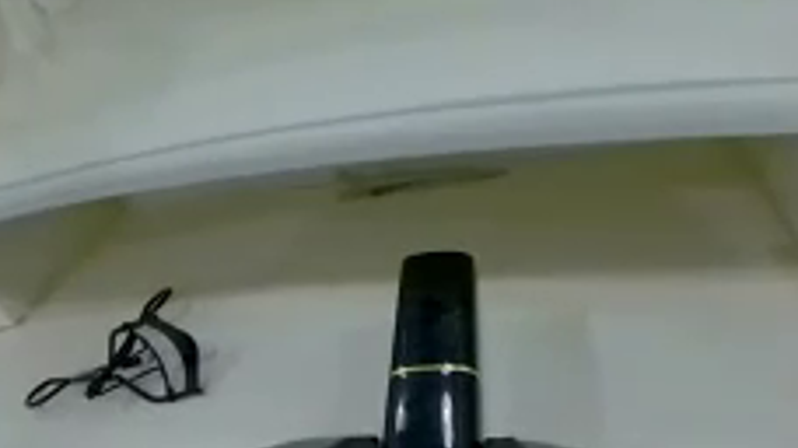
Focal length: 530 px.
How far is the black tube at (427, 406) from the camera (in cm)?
12.2
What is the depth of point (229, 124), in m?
0.148
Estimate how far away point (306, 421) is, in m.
0.169
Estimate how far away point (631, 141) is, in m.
0.115
